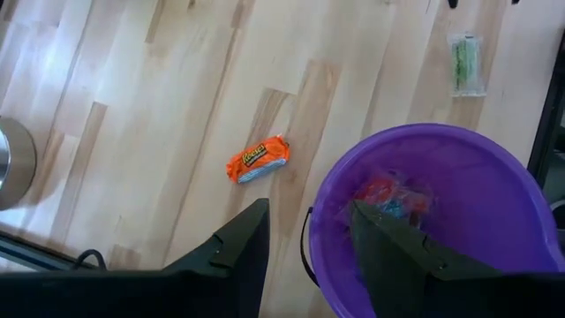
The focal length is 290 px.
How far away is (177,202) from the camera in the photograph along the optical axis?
0.360m

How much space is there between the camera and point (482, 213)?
24.1 centimetres

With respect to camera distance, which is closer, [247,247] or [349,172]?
[247,247]

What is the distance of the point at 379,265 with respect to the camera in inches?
3.16

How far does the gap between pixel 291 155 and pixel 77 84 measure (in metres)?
0.311

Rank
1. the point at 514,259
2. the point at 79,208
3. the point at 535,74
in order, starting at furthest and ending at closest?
the point at 79,208 → the point at 535,74 → the point at 514,259

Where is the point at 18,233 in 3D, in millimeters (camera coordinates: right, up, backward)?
(-360, -97, -382)

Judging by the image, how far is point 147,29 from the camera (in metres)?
0.381

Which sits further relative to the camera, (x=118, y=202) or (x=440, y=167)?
(x=118, y=202)

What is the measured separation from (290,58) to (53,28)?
338 millimetres

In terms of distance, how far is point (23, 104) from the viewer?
394 millimetres

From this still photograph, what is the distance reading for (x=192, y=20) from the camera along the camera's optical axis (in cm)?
37.5

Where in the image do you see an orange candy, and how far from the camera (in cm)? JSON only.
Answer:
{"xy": [258, 160], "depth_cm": 33.8}

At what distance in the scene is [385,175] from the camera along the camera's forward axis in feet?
0.953

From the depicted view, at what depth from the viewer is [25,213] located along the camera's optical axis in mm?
383

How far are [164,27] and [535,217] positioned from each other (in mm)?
439

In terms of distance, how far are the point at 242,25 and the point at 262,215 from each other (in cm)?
34.2

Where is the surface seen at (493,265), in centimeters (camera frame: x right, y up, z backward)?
(16.9, -8.4, -22.9)
